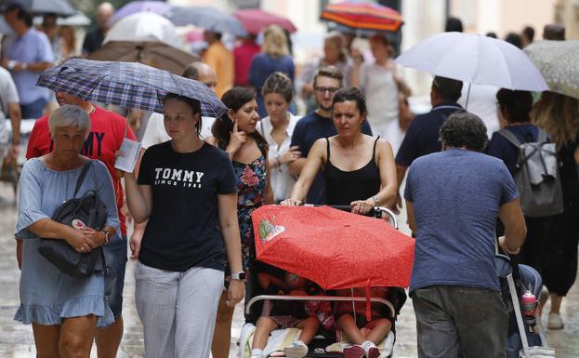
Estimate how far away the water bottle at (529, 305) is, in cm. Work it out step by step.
Edge pixels: (526, 290), (534, 325)
Real span ~ 19.8 cm
Span in pixels = sqrt((534 - 526)**2 + (325 - 290)**2) = 36 px
Focal length ~ 2760 px
Distance = focal length * real span / span in pixels = 2760 * 19.8 / 36 = 1518.0 cm
